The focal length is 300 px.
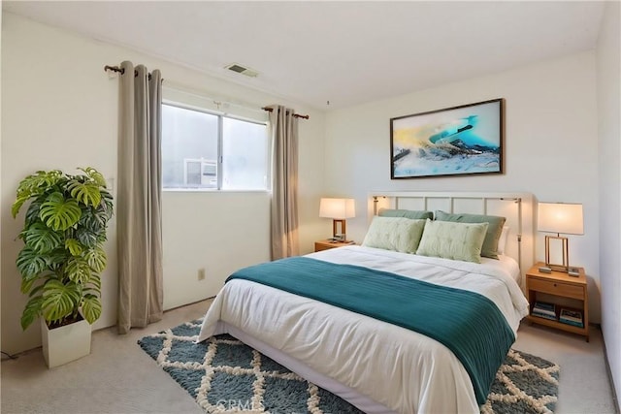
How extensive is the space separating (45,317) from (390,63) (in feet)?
11.3

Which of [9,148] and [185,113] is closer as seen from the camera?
[9,148]

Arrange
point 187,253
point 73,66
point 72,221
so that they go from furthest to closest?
point 187,253 > point 73,66 > point 72,221

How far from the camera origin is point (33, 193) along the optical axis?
203cm

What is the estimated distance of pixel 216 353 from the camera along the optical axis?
87.1 inches

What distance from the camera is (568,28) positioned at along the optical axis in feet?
7.55

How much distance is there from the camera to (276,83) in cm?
347

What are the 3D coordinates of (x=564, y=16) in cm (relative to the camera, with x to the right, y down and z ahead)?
(180, -135, 215)

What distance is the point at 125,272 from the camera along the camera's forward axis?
2.58m

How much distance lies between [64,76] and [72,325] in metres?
1.90

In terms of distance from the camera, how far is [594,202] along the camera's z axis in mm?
2641

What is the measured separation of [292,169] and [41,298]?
2.81m

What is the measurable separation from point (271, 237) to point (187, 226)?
43.3 inches

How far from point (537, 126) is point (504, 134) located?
0.89 feet

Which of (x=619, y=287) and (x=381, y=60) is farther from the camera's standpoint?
(x=381, y=60)

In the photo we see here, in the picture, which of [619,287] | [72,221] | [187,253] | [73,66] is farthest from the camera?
[187,253]

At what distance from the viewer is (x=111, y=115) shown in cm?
262

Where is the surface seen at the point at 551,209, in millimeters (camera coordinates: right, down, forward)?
(2041, 25, 2568)

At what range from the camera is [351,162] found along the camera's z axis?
436 centimetres

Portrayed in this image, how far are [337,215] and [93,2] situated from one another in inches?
120

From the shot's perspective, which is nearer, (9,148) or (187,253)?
(9,148)

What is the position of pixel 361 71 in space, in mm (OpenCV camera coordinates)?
(523, -1394, 3113)

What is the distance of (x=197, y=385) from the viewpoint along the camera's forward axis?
186cm
